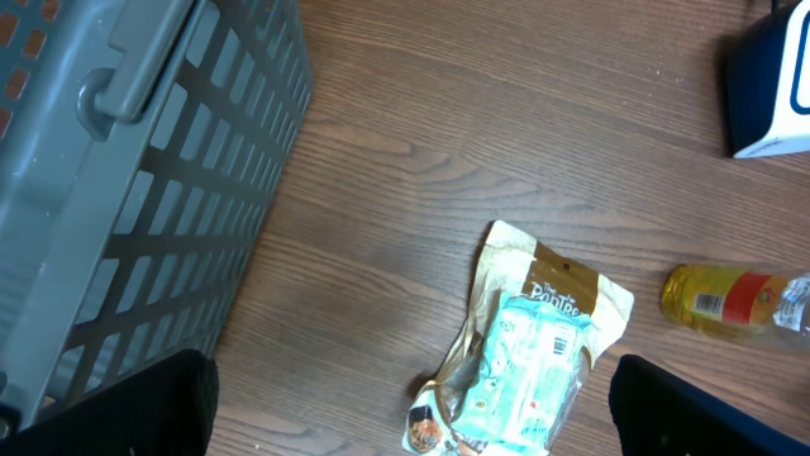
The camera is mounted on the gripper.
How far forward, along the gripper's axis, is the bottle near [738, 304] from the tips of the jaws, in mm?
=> 186 mm
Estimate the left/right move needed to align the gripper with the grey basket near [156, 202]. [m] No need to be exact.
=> left: 0.11 m
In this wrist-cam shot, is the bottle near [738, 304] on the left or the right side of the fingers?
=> right
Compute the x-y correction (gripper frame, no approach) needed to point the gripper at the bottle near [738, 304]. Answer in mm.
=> right: 256 mm, down: 118 mm
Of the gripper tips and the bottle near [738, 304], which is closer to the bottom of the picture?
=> the gripper tips
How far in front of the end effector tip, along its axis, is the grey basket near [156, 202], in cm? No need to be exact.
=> 10 cm
